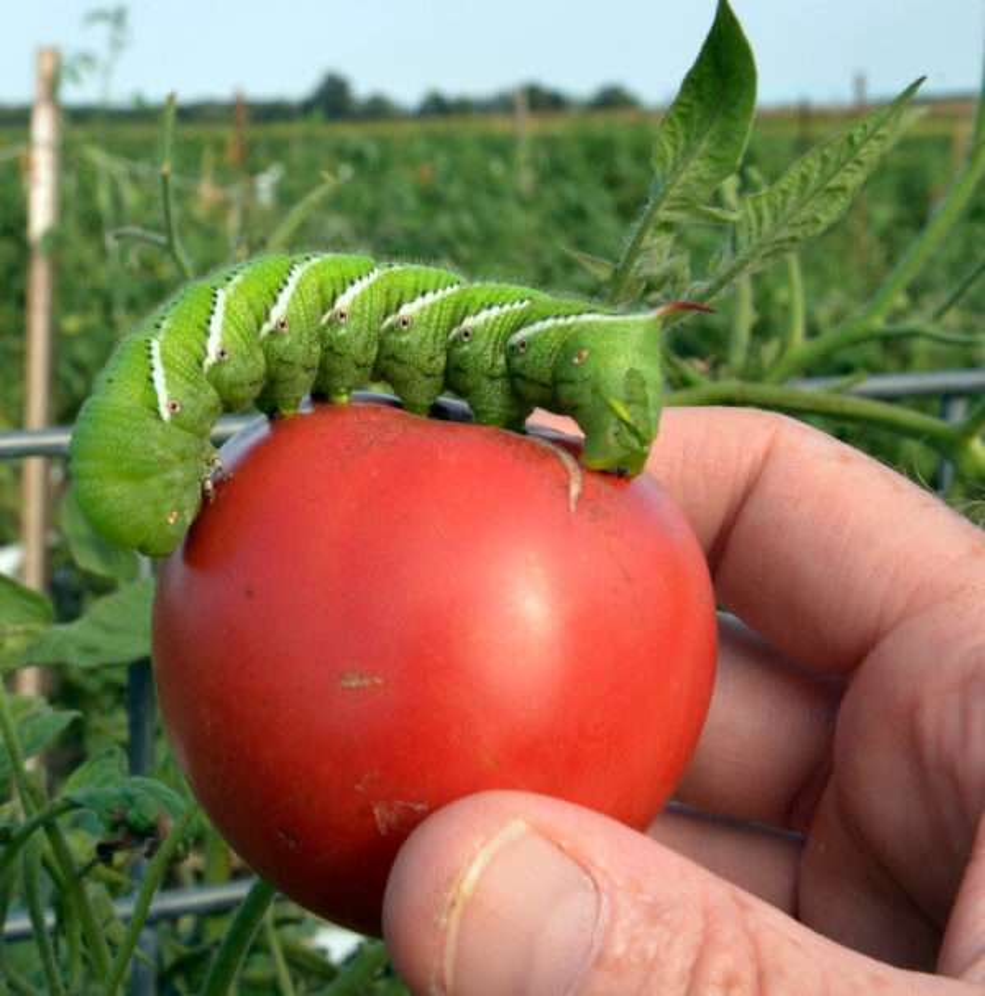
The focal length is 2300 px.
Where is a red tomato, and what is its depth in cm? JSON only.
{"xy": [421, 640], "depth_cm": 25.9}
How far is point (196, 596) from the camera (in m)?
0.268
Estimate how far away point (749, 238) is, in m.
0.305
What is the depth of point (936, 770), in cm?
32.8
